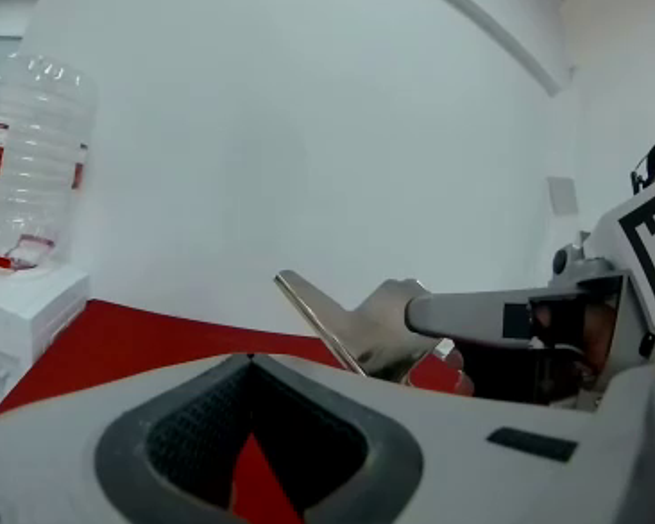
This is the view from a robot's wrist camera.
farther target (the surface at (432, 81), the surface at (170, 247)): surface at (432, 81)
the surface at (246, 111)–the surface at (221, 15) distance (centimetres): 30.5
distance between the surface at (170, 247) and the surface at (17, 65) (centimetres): 55.2
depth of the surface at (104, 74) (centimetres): 43.0
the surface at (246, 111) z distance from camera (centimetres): 62.0
